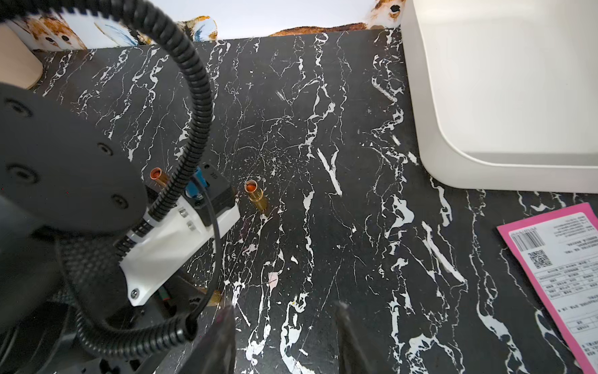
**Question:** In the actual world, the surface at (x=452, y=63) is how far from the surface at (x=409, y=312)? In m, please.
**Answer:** The distance is about 0.37 meters.

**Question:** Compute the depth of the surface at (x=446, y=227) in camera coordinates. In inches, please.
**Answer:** Somewhere near 12 inches.

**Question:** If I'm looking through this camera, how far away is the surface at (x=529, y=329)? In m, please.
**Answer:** The surface at (x=529, y=329) sits about 0.25 meters away.

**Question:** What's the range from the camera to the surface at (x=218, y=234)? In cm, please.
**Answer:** It's roughly 15 centimeters from the lens.

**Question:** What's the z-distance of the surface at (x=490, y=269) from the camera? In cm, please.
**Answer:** Around 27 centimeters.

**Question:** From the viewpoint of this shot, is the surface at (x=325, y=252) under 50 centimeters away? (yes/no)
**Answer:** Yes

